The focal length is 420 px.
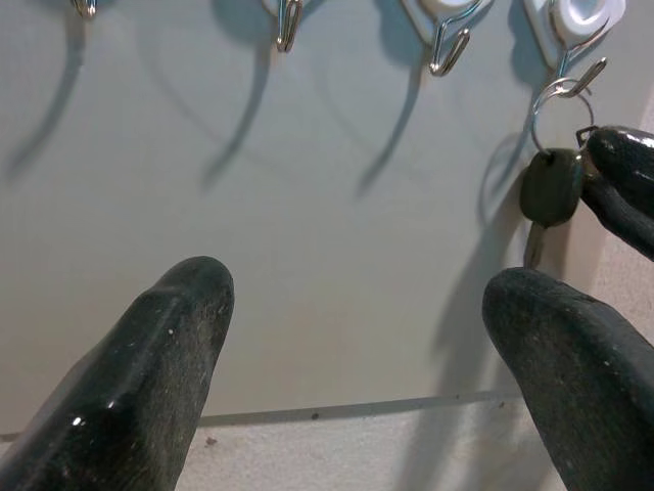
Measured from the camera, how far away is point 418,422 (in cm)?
25.2

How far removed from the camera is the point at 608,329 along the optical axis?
0.07m

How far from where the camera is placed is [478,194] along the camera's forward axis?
0.20 metres

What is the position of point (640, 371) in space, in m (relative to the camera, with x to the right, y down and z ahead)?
(0.044, 0.018, 0.060)

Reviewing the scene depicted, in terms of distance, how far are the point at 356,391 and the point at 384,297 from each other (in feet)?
0.20

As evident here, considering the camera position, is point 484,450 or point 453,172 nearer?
point 453,172

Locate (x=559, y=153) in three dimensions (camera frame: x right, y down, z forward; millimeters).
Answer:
(102, -41, 188)

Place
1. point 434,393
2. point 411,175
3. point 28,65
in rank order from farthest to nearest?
point 434,393
point 411,175
point 28,65

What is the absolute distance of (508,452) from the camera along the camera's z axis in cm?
28.3

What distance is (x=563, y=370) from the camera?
72 millimetres

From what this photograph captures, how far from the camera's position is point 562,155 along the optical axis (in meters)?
0.19

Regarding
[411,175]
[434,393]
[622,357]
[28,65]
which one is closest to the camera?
[622,357]

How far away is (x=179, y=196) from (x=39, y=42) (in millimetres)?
68

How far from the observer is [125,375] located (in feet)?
0.19

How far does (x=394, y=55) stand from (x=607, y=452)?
156mm

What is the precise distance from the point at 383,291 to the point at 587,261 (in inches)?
4.86

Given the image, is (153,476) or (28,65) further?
(28,65)

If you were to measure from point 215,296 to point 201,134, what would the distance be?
0.320 feet

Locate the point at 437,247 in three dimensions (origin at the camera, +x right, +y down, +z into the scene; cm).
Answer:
(5.2, 0.1, 20.7)

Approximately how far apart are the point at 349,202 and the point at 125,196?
93 millimetres

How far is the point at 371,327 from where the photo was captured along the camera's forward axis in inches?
8.41

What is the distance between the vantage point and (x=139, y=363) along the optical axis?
0.06m

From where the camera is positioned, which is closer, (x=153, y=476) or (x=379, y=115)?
(x=153, y=476)
